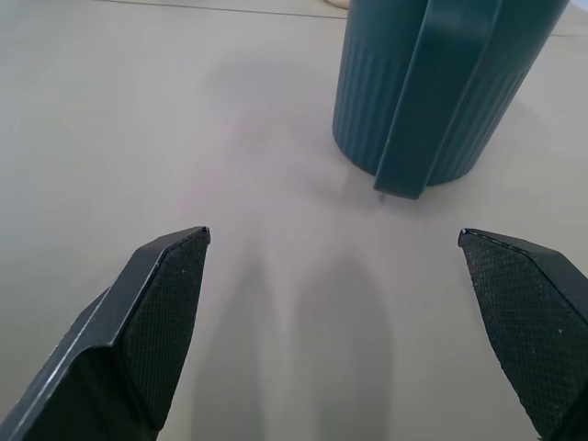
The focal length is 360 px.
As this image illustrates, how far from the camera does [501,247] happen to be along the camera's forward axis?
0.271 feet

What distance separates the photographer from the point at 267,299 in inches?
5.20

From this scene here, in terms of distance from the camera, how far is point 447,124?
130mm

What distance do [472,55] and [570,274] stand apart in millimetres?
77

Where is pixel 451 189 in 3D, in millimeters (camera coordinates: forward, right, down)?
(181, 81, -15)

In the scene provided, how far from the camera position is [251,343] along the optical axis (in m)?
0.120

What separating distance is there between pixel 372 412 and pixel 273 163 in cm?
12.2

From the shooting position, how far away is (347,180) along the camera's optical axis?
0.182 metres

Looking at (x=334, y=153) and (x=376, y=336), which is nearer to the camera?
(x=376, y=336)

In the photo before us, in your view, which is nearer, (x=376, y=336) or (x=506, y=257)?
(x=506, y=257)

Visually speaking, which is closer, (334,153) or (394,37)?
(394,37)

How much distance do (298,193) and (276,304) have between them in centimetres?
6.1

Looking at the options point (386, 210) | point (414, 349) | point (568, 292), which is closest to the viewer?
point (568, 292)

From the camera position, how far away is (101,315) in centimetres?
6.0

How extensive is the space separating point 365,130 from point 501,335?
11.5 centimetres

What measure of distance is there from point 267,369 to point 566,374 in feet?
0.260

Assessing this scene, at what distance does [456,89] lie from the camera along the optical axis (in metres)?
0.121

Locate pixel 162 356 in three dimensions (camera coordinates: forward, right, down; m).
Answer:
(0.068, -0.024, 0.026)

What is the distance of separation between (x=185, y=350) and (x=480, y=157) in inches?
7.28

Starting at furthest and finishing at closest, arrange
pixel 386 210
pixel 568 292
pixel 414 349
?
pixel 386 210 → pixel 414 349 → pixel 568 292

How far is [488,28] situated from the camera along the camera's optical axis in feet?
0.360

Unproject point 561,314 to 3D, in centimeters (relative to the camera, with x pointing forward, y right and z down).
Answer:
(6.3, 4.8, 1.7)

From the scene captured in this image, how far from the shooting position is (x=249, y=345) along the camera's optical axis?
4.71 inches
